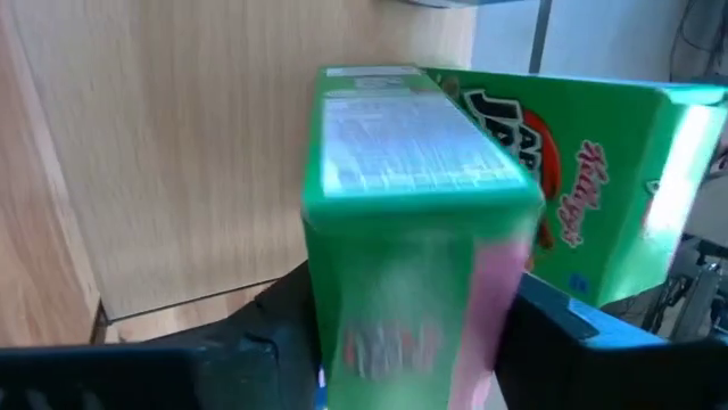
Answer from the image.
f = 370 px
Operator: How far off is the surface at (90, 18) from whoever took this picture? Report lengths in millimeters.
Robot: 126mm.
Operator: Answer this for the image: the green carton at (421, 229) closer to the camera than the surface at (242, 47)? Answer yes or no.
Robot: Yes.
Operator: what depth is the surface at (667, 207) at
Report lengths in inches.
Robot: 4.6in.
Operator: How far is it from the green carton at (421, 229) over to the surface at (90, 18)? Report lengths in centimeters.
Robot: 14.3cm.
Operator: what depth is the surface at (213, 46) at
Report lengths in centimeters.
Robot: 14.8cm.
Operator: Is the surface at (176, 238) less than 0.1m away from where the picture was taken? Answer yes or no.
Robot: No.
